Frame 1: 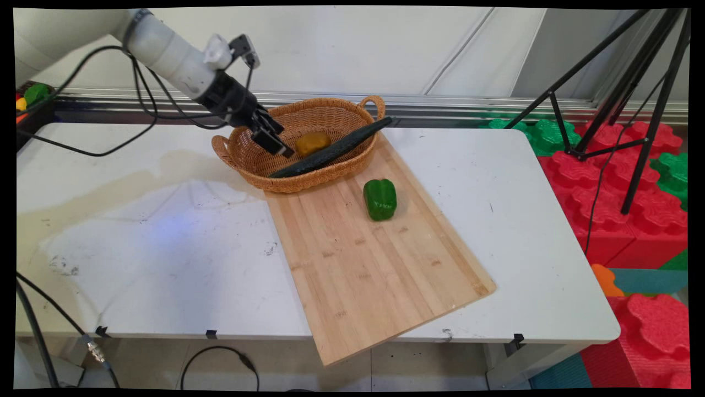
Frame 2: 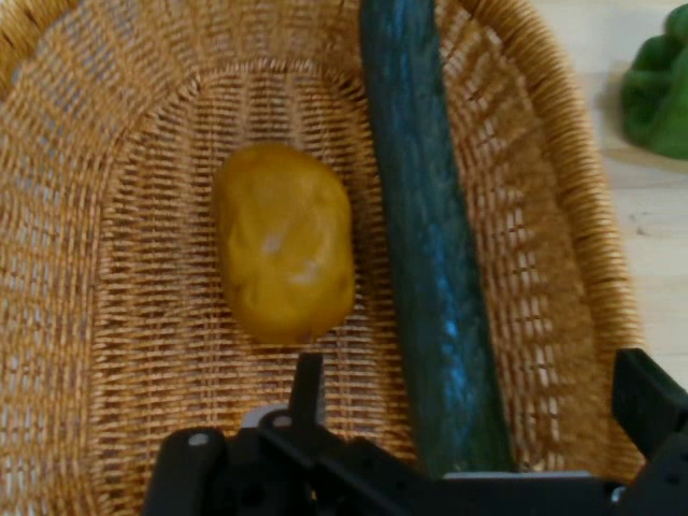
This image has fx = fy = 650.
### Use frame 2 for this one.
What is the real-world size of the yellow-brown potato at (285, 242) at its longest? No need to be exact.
around 9 centimeters

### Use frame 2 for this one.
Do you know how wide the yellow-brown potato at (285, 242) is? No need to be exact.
around 6 centimeters

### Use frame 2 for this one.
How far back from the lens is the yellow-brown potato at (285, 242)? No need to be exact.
around 27 centimeters

